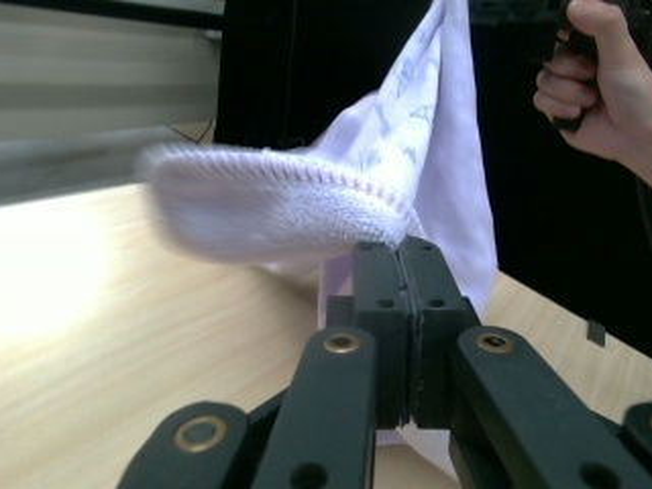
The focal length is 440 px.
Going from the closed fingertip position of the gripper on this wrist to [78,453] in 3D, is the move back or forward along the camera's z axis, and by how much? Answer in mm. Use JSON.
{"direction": "forward", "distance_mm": 156}

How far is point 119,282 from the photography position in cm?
39.6

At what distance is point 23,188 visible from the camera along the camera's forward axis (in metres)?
1.601

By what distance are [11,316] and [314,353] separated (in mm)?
357

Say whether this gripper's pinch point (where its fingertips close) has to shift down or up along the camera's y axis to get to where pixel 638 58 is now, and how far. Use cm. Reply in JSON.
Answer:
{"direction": "up", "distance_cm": 14.3}

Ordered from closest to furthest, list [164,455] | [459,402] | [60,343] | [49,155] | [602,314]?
[164,455] < [459,402] < [60,343] < [602,314] < [49,155]

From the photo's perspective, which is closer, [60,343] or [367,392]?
[367,392]

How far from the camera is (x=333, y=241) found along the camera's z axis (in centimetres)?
14.7

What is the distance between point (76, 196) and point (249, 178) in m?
0.426

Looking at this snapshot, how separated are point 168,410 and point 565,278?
973 mm

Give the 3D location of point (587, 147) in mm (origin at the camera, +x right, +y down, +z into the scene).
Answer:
(223, -82, 362)

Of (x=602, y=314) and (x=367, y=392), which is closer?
(x=367, y=392)

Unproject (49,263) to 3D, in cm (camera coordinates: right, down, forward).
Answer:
(-23.8, 1.7, 39.5)

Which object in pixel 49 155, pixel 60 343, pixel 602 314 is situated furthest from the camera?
pixel 49 155

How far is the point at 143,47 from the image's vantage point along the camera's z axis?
1579mm

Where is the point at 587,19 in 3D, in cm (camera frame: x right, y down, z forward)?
(18.5, -16.0, 30.0)

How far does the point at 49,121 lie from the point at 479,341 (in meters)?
1.711

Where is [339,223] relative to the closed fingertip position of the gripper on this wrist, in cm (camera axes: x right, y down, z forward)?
(-1.2, -1.4, 2.8)

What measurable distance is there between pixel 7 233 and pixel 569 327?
59.4 centimetres

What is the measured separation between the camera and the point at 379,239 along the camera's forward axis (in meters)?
0.134

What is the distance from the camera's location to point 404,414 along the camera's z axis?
0.269 feet

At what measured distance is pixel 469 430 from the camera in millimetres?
71

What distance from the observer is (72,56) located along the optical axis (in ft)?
4.628

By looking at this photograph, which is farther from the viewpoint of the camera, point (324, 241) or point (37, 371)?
point (37, 371)

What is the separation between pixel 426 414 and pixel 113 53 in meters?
1.735

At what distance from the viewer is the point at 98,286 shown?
387mm

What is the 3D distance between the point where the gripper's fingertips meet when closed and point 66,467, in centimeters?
25.1
